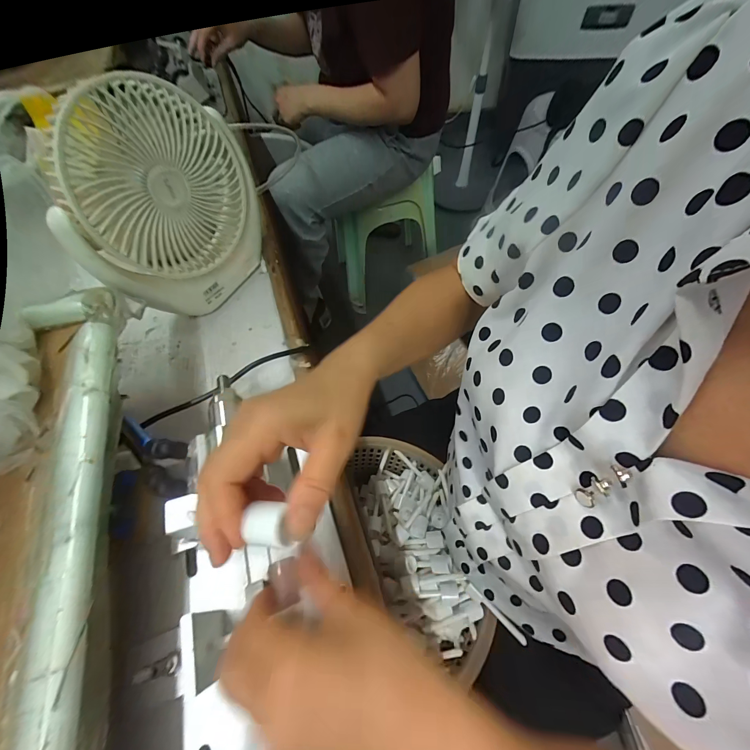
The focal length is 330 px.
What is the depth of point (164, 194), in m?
0.294
